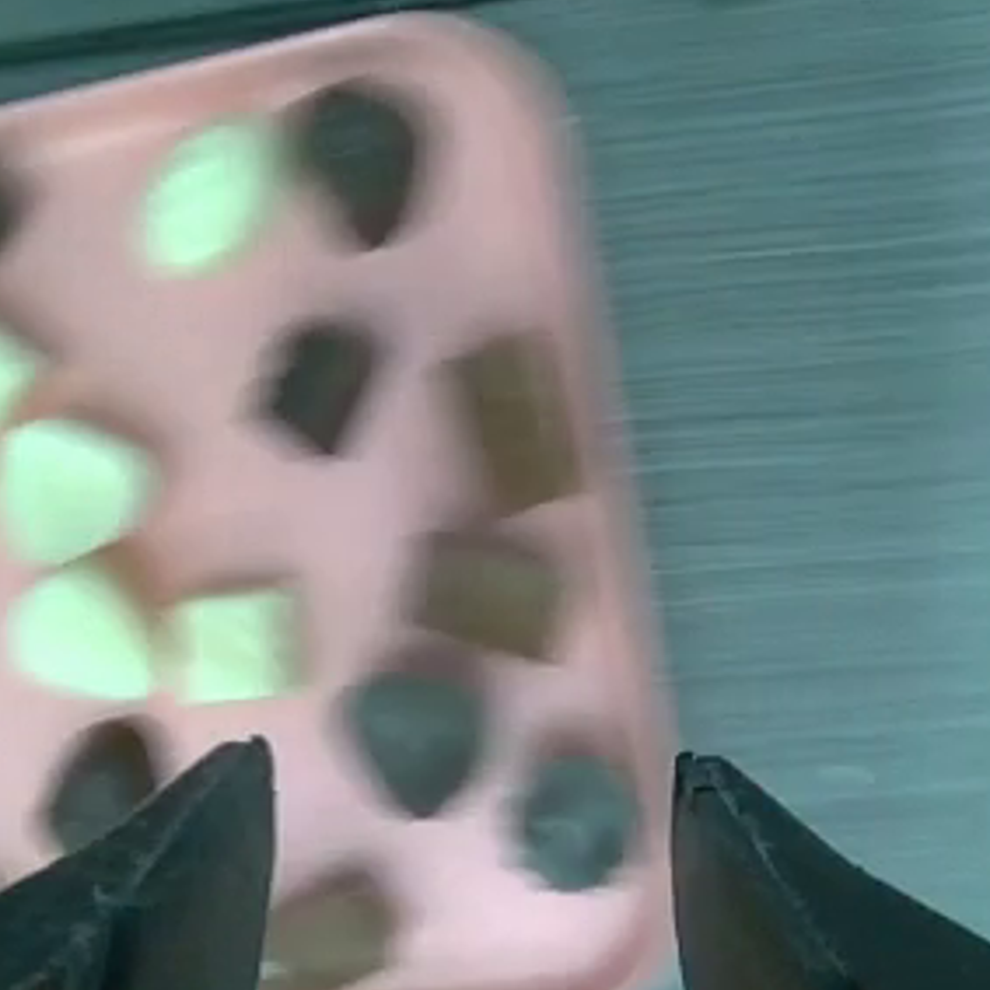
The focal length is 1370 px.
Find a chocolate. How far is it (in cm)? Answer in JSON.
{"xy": [495, 596], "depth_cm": 30.1}
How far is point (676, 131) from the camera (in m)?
0.288
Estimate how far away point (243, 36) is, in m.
0.296
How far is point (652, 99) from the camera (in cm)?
28.8
